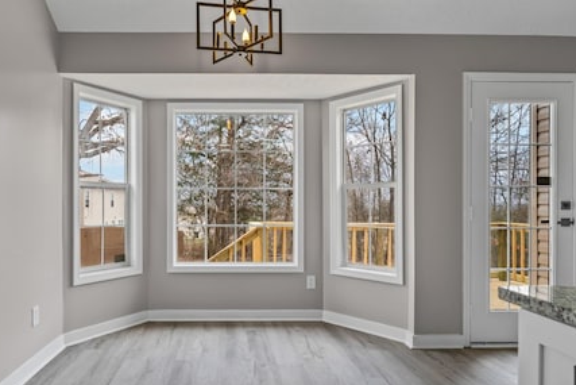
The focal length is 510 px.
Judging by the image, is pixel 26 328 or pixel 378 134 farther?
pixel 378 134

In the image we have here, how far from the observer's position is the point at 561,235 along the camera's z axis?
4.23 metres

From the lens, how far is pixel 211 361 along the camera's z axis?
3.51 m

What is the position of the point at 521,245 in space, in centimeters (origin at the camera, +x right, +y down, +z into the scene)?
(184, 42, 421)

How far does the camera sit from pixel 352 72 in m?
4.16

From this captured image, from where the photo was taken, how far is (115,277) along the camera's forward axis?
14.1 ft

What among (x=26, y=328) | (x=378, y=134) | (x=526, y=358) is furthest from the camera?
(x=378, y=134)

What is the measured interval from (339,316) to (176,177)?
201 centimetres

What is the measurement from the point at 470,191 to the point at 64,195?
3.20 metres

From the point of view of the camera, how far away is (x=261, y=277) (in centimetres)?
480

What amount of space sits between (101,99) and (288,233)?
6.93 feet

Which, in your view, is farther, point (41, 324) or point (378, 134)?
point (378, 134)

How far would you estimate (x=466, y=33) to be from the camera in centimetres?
419

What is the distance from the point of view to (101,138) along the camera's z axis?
4343 mm

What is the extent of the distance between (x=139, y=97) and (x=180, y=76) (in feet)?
2.54

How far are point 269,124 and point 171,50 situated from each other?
1266 millimetres

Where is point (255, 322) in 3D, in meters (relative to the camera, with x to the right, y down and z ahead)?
(-0.31, 1.22, 4.70)

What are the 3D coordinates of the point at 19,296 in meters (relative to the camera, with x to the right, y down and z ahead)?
(-1.70, 0.66, 3.03)

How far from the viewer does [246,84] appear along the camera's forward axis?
4.31 m

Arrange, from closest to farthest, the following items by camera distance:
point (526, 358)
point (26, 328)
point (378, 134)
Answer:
point (526, 358) → point (26, 328) → point (378, 134)

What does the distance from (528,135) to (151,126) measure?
322cm

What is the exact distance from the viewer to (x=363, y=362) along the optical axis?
3604 millimetres

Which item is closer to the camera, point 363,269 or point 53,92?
point 53,92
